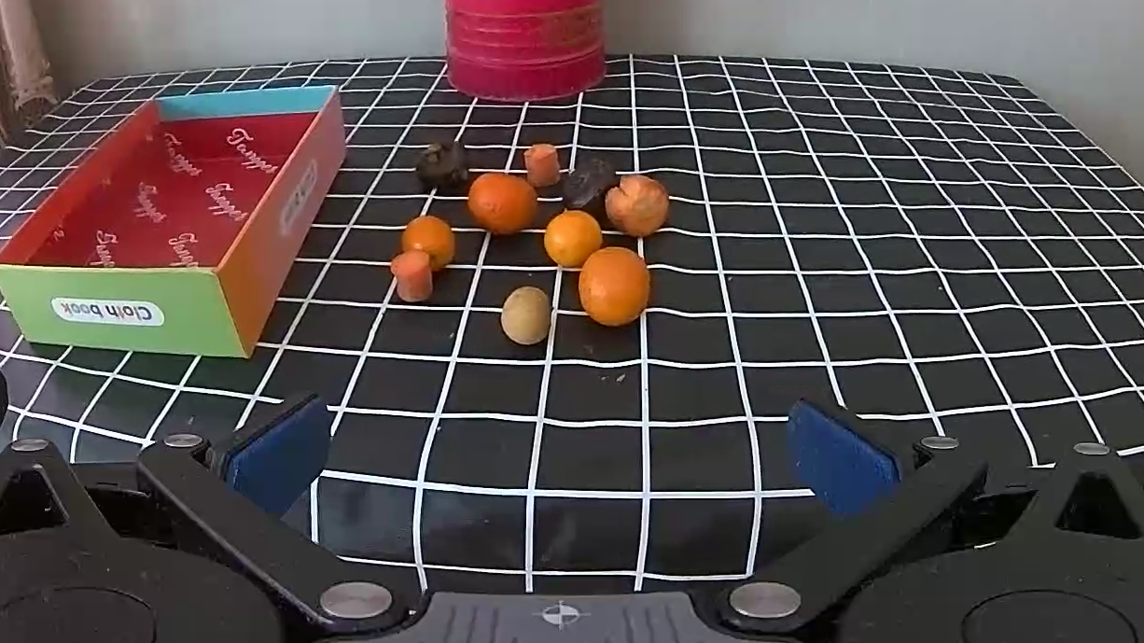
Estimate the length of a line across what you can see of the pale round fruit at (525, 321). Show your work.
True size ~ 2.9 cm
Edge pixels: (525, 286), (525, 345)
Size in the image = 345 - 286 = 59 px
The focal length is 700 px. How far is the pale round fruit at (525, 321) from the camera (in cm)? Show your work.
Distance = focal length * true size / size in the image = 700 * 2.9 / 59 = 34.4 cm
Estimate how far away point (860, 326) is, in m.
0.344
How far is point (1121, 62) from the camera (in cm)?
66.2
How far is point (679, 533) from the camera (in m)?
0.250
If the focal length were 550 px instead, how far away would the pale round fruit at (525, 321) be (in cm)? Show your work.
Distance = focal length * true size / size in the image = 550 * 2.9 / 59 = 27.0 cm
